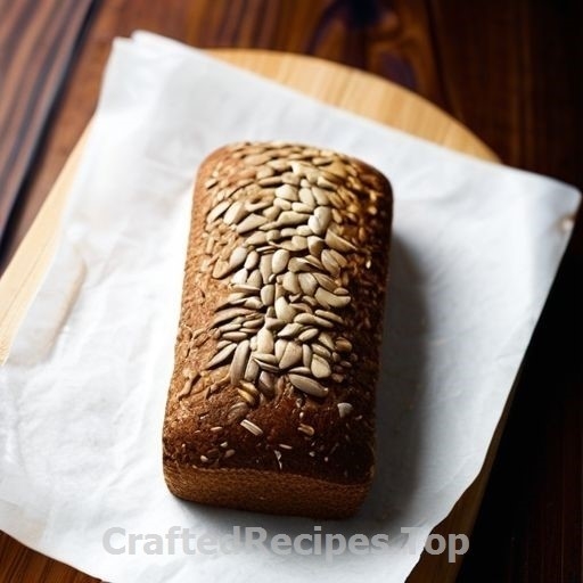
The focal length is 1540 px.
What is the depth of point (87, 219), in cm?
71.9
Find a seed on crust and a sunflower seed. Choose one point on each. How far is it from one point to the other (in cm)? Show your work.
Seed on crust: pixel (308, 385), depth ≈ 62.3 cm
Sunflower seed: pixel (228, 315), depth ≈ 63.7 cm
Gap in the image plane ≈ 4.3 cm
Depth gap = 63.7 - 62.3 = 1.4 cm
Distance = √(gap in the image plane² + depth gap²) = √(4.3² + 1.4²) = 4.5 cm
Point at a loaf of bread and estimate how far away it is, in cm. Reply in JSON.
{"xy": [279, 334], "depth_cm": 63.0}
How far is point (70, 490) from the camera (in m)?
0.634
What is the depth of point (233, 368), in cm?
62.3
